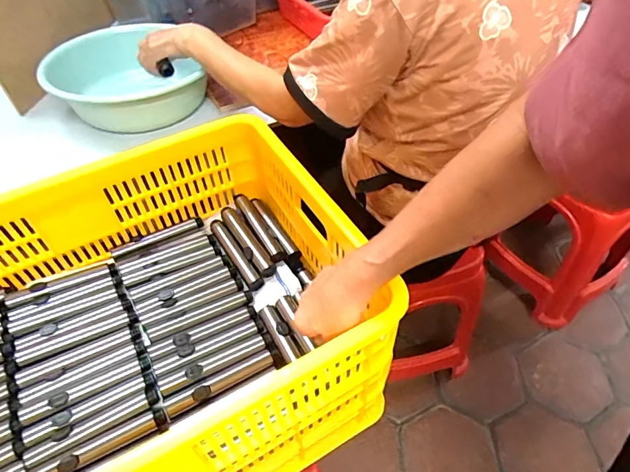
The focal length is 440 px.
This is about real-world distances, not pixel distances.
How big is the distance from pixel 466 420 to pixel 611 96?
3.443ft

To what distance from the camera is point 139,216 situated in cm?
69.9

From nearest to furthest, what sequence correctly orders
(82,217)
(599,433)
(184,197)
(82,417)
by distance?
(82,417) < (82,217) < (184,197) < (599,433)

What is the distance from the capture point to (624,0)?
18.5 centimetres

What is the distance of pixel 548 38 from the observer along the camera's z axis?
532 mm

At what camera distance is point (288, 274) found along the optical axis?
677 millimetres

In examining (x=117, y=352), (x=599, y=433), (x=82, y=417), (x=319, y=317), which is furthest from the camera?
(x=599, y=433)

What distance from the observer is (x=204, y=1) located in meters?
0.933

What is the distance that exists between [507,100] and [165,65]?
561mm

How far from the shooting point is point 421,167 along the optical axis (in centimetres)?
61.0

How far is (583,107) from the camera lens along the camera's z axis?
8.86 inches

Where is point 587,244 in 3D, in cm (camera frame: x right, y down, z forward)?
(70.5, 2.3, 113.6)

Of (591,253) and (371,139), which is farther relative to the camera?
(591,253)

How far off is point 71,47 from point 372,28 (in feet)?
2.037

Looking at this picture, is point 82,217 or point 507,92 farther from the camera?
point 82,217

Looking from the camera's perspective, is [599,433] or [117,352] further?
[599,433]

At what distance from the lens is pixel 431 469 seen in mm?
1006

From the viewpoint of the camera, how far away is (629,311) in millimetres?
1350

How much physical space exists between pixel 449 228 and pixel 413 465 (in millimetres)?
836

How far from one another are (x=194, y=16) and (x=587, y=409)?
1.312 meters

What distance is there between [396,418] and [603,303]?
803 millimetres

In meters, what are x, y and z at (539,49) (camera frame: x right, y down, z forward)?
(0.271, -0.225, 0.531)

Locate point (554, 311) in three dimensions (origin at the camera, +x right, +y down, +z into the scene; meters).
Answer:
(0.650, 0.206, 1.196)
